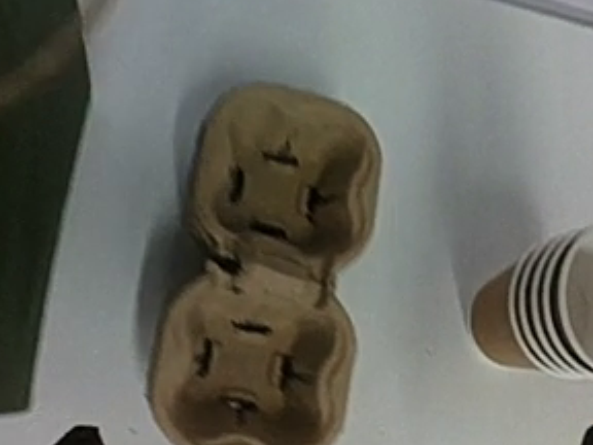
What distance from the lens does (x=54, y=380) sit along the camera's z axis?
41.9 cm

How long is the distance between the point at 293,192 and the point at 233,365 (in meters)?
0.113

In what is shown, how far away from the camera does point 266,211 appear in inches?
16.99

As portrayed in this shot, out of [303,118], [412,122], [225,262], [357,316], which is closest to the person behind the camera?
[225,262]

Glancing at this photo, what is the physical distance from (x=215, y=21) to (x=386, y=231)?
0.197 metres

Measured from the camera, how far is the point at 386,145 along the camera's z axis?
50.3cm

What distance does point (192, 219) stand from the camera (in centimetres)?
39.9

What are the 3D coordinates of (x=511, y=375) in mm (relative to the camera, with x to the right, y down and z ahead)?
(150, 113, 477)

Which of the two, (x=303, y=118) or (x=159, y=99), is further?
(x=159, y=99)

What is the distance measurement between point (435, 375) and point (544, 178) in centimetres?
17.9

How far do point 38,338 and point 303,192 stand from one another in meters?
0.191

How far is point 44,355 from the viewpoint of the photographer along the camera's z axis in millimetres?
422

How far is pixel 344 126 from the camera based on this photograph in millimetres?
420

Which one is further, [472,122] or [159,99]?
[472,122]

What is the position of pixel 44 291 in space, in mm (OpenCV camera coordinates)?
(-157, 46, 418)

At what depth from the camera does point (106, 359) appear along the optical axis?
429mm

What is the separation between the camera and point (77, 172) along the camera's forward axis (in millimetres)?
454

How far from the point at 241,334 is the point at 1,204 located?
176 millimetres

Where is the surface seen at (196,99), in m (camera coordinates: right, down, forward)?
(-0.070, -0.085, 0.482)

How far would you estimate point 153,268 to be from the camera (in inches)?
17.68

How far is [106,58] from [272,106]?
0.474 ft

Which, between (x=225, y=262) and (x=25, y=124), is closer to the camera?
(x=25, y=124)

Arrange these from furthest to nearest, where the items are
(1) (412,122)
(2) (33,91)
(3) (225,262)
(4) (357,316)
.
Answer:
(1) (412,122) → (4) (357,316) → (3) (225,262) → (2) (33,91)
